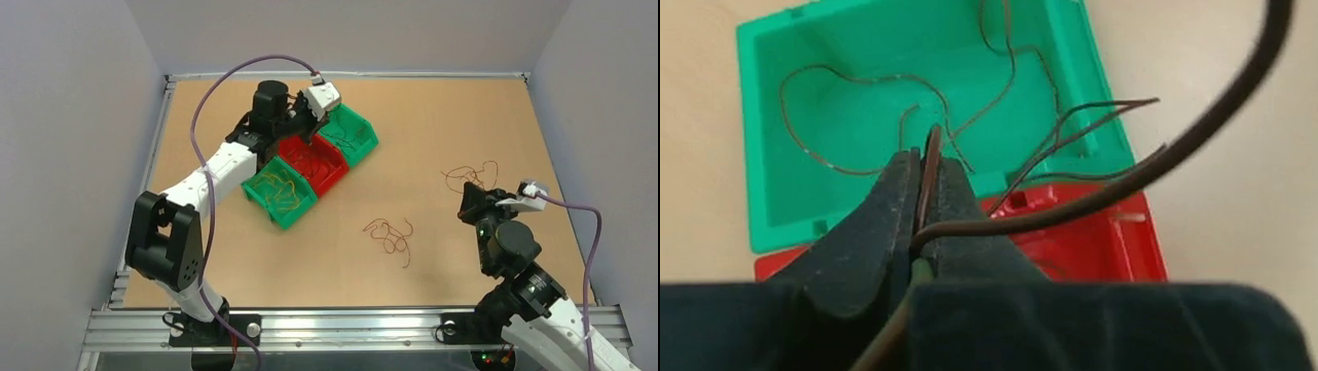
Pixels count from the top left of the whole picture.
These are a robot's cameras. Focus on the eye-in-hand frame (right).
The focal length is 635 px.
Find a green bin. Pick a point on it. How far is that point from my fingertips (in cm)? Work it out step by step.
Where the fingertips would meet: pixel (929, 165), depth ≈ 14.9 cm
Green bin: pixel (763, 169), depth ≈ 29.7 cm
Ahead = object depth − fingertip depth = 29.7 − 14.9 = 14.8 cm
Right of the fingertips ≈ -8.4 cm
Down from the fingertips ≈ 1.8 cm
Straight-line distance = √(ahead² + right² + down²) = √(14.8² + (-8.4)² + 1.8²) = 17.1 cm
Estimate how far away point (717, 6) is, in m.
0.434
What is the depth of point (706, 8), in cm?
43.6
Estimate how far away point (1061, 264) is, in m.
0.324
